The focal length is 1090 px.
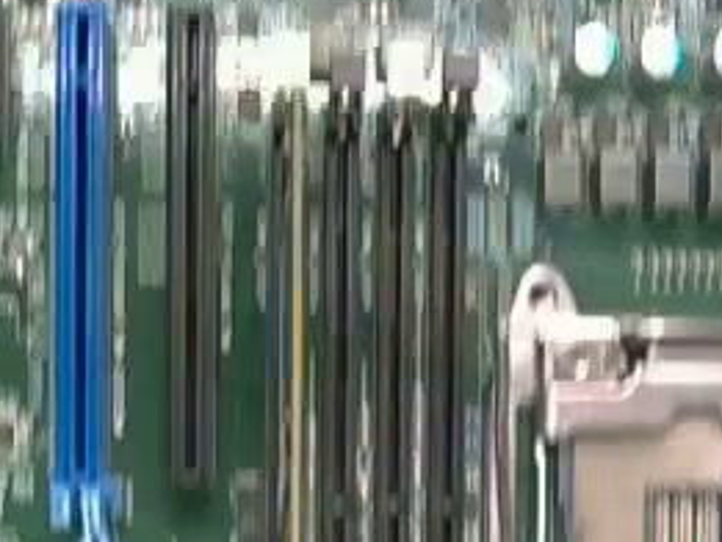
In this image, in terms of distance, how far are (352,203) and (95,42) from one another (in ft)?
0.187

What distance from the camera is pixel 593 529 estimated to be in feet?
0.692

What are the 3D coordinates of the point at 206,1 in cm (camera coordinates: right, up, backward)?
(-3.0, 5.2, -21.7)

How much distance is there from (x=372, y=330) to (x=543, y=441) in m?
0.039

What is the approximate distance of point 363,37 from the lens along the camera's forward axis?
0.218 meters

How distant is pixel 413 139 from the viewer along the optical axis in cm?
21.4

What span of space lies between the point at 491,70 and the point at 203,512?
0.337ft

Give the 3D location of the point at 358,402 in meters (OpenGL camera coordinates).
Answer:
(-0.001, -0.025, -0.210)

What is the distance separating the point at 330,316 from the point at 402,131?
0.038 metres

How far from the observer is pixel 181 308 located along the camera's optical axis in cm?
20.6

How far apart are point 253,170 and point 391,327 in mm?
41

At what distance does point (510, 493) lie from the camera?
210mm

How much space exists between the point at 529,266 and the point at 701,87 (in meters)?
0.049

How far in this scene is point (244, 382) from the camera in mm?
210

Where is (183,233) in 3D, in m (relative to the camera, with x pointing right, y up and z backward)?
(-0.034, 0.007, -0.208)

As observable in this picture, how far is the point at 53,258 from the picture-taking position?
0.210 metres

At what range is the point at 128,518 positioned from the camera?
8.09 inches

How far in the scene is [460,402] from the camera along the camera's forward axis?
0.695 ft
